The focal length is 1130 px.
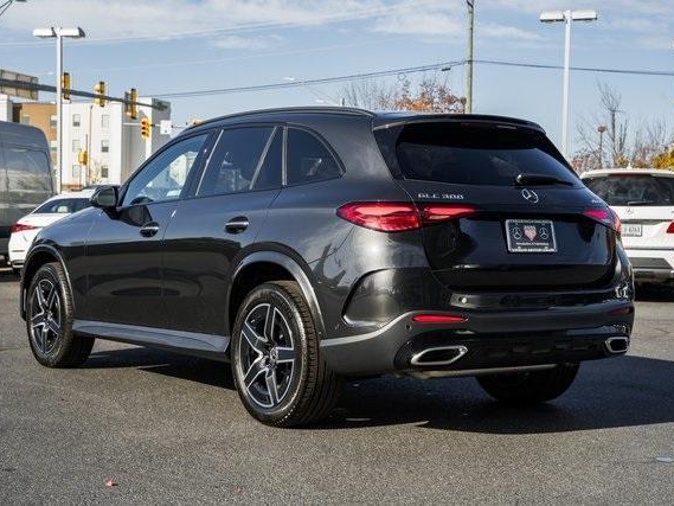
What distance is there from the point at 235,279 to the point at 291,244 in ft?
1.89

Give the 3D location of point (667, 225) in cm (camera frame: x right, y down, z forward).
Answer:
(422, -35, 1443)

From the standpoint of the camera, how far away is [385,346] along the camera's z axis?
18.1ft

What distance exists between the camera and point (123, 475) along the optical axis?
5067 millimetres

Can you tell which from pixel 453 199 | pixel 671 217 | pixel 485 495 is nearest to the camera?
pixel 485 495

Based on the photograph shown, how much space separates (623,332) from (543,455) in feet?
3.27

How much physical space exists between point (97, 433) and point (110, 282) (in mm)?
1851

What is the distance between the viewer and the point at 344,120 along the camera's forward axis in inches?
244

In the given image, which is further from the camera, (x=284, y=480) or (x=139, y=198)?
(x=139, y=198)

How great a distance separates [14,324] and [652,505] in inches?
315

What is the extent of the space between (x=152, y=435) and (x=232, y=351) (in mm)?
732

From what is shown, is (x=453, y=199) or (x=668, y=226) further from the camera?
(x=668, y=226)

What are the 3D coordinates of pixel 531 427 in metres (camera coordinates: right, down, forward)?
(1.09, 0.97, 6.32)

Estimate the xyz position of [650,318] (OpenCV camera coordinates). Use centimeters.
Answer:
(357, 74, 1286)

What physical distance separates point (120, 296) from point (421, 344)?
9.06ft

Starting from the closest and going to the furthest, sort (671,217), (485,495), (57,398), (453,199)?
(485,495), (453,199), (57,398), (671,217)

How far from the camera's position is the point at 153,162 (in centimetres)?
770

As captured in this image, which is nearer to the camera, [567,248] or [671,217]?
[567,248]

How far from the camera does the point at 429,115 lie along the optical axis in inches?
240

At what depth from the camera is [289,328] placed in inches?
235

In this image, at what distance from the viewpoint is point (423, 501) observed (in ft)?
15.4

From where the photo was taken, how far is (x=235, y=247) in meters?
6.41

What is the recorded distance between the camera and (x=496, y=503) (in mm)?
4677
